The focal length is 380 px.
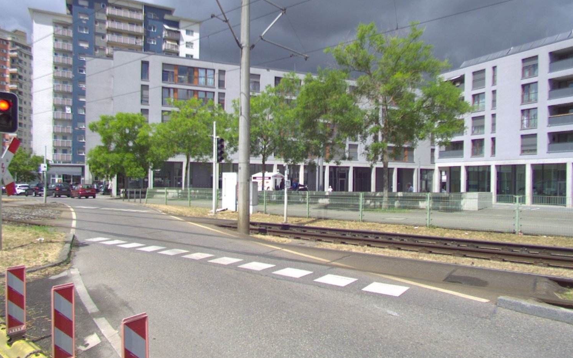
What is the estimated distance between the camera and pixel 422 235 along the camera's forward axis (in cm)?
1237

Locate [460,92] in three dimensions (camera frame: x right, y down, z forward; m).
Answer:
(7.49, -3.64, 17.11)

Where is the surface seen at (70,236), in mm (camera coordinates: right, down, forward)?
(-5852, 1508, 10120)

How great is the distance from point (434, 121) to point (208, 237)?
43.1 ft

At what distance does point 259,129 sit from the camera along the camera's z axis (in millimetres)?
22091

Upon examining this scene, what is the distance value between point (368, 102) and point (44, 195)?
128 ft

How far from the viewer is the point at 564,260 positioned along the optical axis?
887cm

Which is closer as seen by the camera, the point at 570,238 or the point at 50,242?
the point at 50,242

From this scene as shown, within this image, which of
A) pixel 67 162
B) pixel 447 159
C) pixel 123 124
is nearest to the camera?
pixel 123 124

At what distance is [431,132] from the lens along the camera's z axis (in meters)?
17.4

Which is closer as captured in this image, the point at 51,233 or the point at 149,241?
the point at 149,241

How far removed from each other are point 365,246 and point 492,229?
5.17 m

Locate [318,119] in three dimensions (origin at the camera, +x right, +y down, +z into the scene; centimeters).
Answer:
(157, -289, 1948)

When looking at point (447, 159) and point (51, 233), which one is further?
point (447, 159)

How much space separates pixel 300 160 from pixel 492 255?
1437 centimetres

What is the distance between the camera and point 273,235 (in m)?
11.7

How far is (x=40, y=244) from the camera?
27.4 feet

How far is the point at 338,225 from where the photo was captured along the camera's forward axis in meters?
14.6

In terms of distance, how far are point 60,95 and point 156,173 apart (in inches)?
2021

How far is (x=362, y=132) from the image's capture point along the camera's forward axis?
21968mm

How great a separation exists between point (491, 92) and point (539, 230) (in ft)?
135

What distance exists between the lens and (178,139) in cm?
2846

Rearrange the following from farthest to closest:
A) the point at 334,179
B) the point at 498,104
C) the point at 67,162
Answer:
1. the point at 67,162
2. the point at 334,179
3. the point at 498,104
